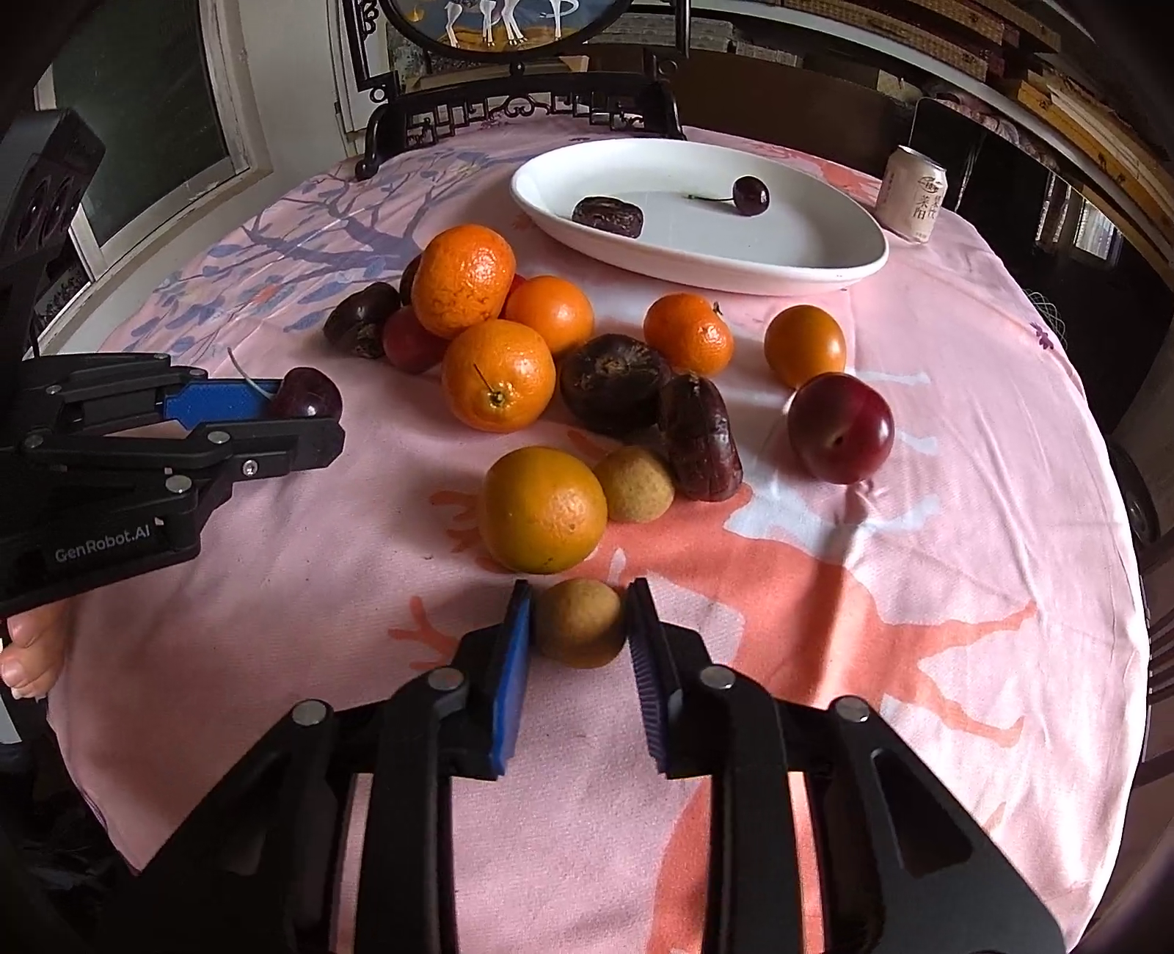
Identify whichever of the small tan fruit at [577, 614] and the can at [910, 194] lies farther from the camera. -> the can
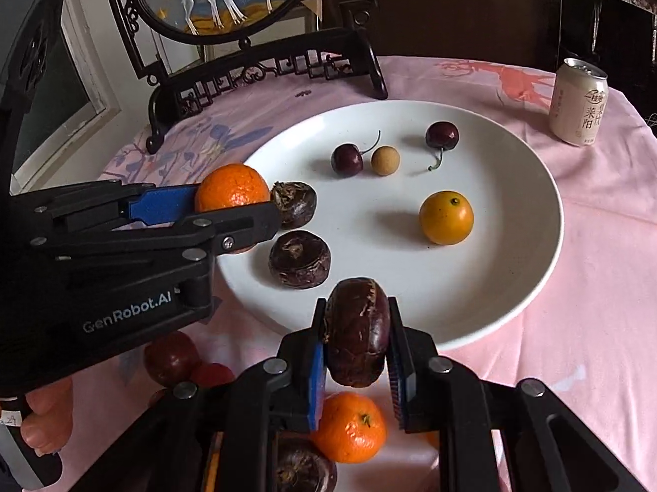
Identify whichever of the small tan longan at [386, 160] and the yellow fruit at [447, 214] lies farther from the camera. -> the small tan longan
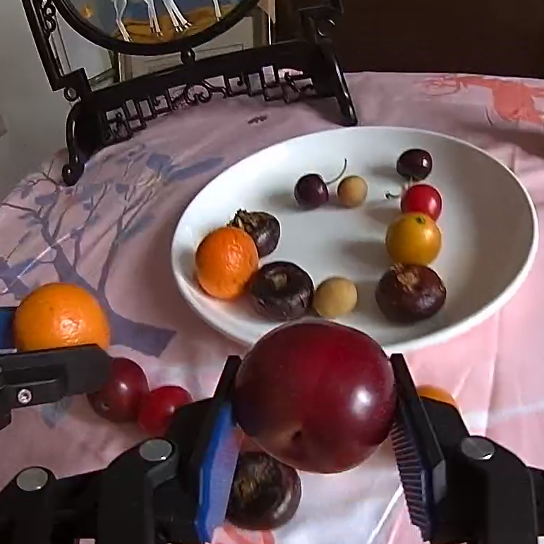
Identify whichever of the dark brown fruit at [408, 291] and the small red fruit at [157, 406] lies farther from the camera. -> the dark brown fruit
